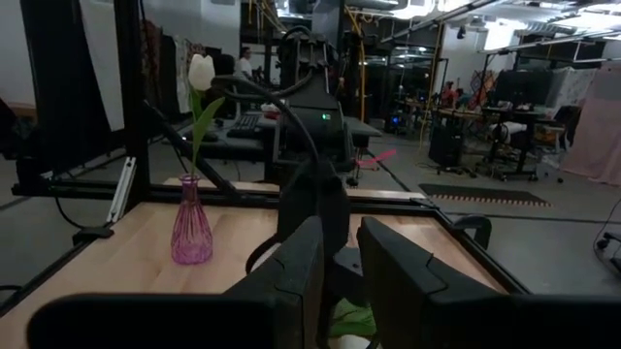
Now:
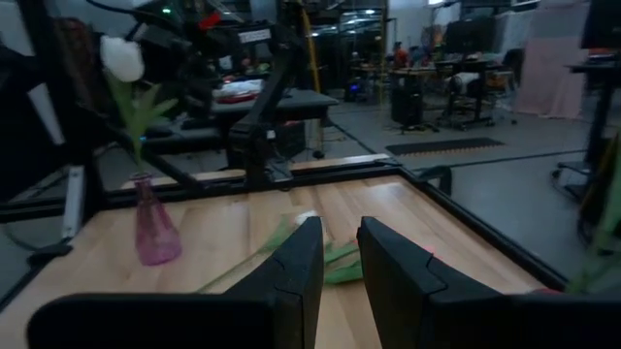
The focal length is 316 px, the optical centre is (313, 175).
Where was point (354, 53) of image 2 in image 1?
[400, 87]
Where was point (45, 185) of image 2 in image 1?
[91, 166]
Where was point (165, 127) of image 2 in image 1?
[212, 132]
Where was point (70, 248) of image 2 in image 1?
[112, 233]
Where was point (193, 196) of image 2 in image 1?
[230, 203]
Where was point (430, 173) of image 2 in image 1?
[467, 221]
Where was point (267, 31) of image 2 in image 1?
[323, 55]
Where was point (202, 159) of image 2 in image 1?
[240, 168]
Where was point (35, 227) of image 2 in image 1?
[83, 206]
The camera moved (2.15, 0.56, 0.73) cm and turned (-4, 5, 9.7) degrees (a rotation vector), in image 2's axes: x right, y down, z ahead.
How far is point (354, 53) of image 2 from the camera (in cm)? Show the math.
Match in image 1: (400, 87)
Lens distortion: small
With the camera's turn undone = (400, 87) rotated by (4, -5, -9.7) degrees = (355, 53)
Shift in x = 355 - 354 = 1 px, too small to triangulate
Estimated depth ~ 538.1 cm
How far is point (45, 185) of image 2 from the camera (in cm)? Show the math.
Match in image 1: (91, 166)
Lens distortion: small
With the camera's turn undone = (91, 166) rotated by (4, -5, -9.7) degrees = (47, 185)
Shift in x = 47 - 45 = 2 px, too small to triangulate
Estimated depth ~ 306.1 cm
